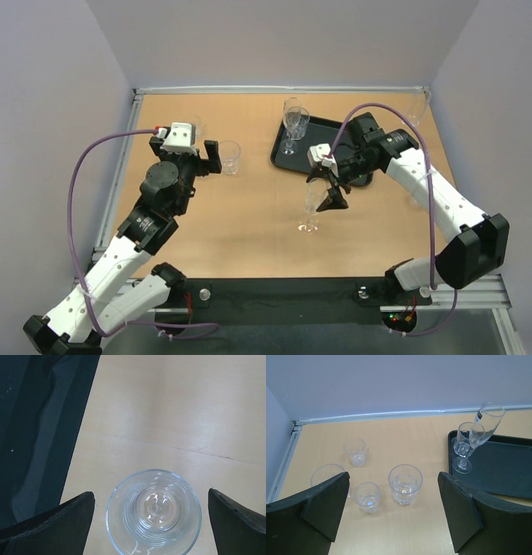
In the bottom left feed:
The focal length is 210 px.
The black strip at (33, 417) lies ahead of the gripper tips, along the gripper axis, by 22.7 centimeters.
The lateral move that lines the hand up with the black strip at (33, 417) is 21.4 centimeters left.
